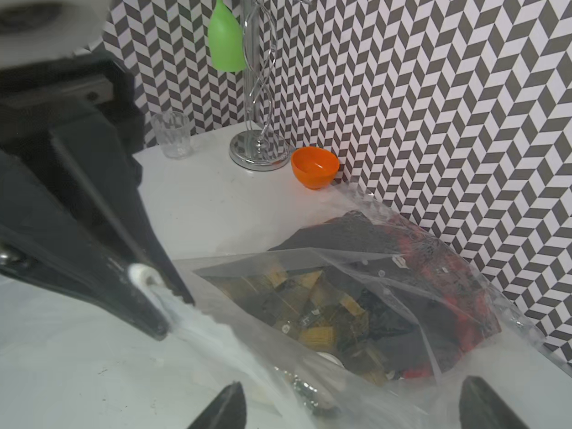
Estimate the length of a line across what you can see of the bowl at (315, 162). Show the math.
Actual size ~ 10.1 cm
Edges: (303, 185), (322, 148)
Size in the image = sqrt((322 - 303)**2 + (185 - 148)**2) = 42 px
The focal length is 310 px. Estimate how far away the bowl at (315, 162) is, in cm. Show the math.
Distance = focal length * actual size / size in the image = 310 * 10.1 / 42 = 74.5 cm
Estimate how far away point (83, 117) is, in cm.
11.6
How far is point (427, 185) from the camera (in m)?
0.571
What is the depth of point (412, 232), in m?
0.592
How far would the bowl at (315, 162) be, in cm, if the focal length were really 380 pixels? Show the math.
Distance = focal length * actual size / size in the image = 380 * 10.1 / 42 = 91.4 cm
